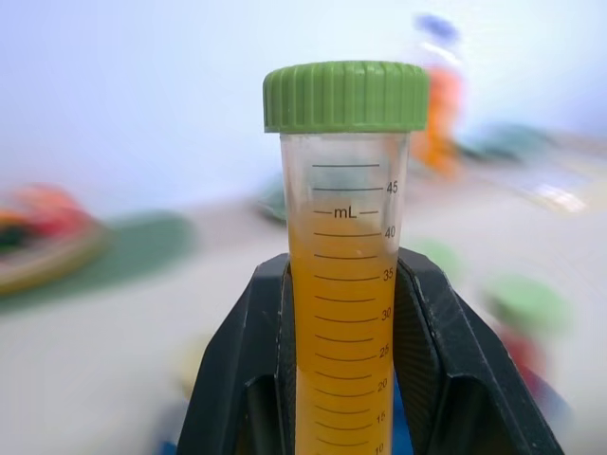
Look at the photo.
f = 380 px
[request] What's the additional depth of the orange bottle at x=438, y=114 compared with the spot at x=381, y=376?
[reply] 51.6 centimeters
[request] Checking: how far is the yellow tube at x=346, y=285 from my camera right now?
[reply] 7.8 centimeters
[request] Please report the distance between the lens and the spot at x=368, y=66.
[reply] 6.4 centimeters
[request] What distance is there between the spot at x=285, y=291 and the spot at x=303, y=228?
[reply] 1.4 centimeters
